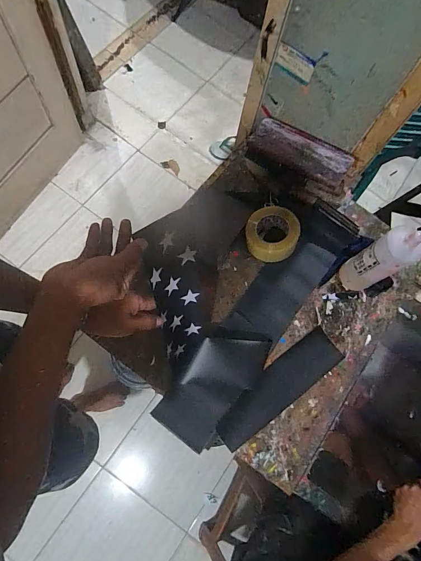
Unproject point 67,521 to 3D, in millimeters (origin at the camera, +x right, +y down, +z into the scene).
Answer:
(-526, 893, 1126)

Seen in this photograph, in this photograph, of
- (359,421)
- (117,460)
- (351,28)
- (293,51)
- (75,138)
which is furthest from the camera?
(75,138)

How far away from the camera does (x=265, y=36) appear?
0.738 metres

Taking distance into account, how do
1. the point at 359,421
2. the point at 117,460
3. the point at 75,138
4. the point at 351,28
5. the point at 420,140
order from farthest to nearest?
the point at 75,138
the point at 117,460
the point at 359,421
the point at 420,140
the point at 351,28

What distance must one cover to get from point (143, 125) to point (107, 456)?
159.3cm

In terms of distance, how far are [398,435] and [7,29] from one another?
1786 mm

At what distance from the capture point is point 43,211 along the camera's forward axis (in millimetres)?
1528

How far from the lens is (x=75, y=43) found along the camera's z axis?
5.091 ft

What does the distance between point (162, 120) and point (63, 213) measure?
0.725m

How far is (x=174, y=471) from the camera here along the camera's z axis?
121.4cm

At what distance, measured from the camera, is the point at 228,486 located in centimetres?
118.1

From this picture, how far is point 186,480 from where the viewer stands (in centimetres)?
120.1

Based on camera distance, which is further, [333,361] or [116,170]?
[116,170]

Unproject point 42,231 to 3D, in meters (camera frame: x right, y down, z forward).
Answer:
(-0.779, -0.221, 1.515)

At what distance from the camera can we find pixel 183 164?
1.672 metres

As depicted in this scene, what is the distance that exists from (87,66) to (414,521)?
212.6 centimetres

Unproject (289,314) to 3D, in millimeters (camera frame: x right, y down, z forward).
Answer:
(197, 87, 786)

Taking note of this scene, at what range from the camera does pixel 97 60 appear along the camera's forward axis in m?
1.786

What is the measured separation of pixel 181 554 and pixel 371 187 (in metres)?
1.837

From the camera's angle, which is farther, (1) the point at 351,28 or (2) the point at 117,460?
(2) the point at 117,460

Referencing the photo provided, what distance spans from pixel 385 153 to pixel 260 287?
2.210ft

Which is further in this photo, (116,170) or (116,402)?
(116,170)

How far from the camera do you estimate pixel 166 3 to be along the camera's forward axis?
2.113 metres
